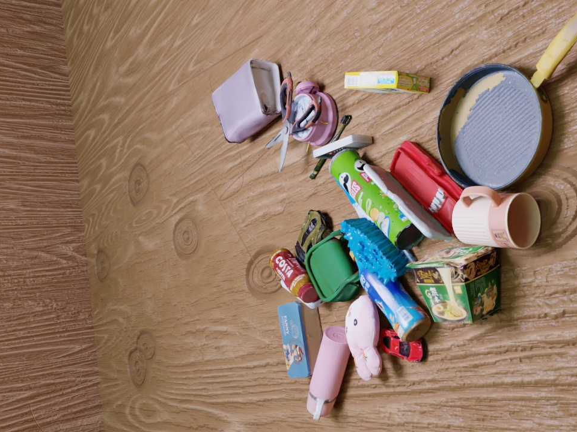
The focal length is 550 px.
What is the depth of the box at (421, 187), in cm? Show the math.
Edges: (389, 165), (453, 232)
True size ≈ 15.9 cm
Apparent size = √((453 − 389)² + (232 − 165)²) = 93 px
Depth = focal length × true size / apparent size = 550 × 15.9 / 93 = 94.0 cm
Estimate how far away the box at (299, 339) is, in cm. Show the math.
Edges: (296, 301), (308, 376)
True size ≈ 17.4 cm
Apparent size = √((308 − 296)² + (376 − 301)²) = 76 px
Depth = focal length × true size / apparent size = 550 × 17.4 / 76 = 125.9 cm
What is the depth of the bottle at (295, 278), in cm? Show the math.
Edges: (276, 250), (313, 308)
True size ≈ 15.3 cm
Apparent size = √((313 − 276)² + (308 − 250)²) = 69 px
Depth = focal length × true size / apparent size = 550 × 15.3 / 69 = 122.0 cm
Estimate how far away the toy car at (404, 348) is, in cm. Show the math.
Edges: (379, 338), (424, 353)
True size ≈ 9.0 cm
Apparent size = √((424 − 379)² + (353 − 338)²) = 47 px
Depth = focal length × true size / apparent size = 550 × 9.0 / 47 = 105.3 cm
